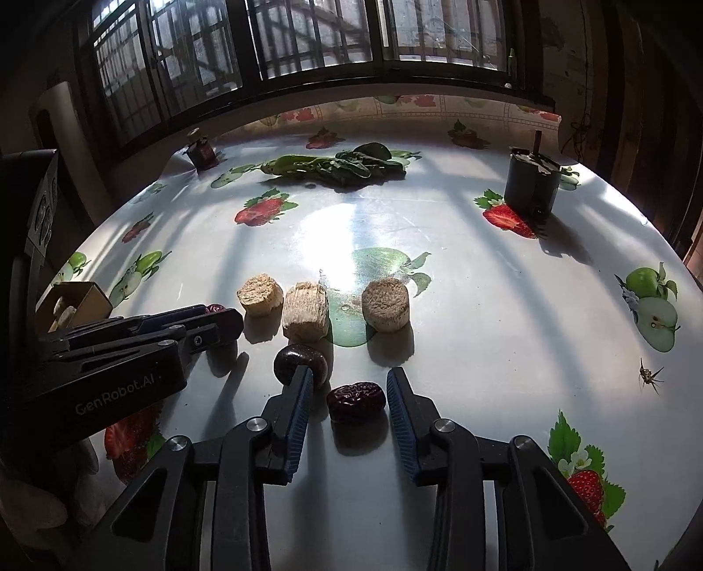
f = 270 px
Check if the dark date at (356,402) is closer to camera than the worktop at (440,263). Answer yes or no.

Yes.

In this picture, how far from the camera is the spot at pixel (281,449)?

About 7.1 cm.

Say whether the spot at pixel (527,422) sits closer to the lens than the spot at pixel (335,186) does. Answer yes or no.

Yes.

Could you estimate how far the round dark fruit at (301,362) is from the camera?

About 12.9 cm.

What is the distance between the camera and the spot at pixel (328,176)?

About 29.7 cm.

Estimate the camera's range to the spot at pixel (331,384).

About 13.7 cm.

How far into the scene is the spot at pixel (321,219), counting from the camera?

About 24.4 cm.

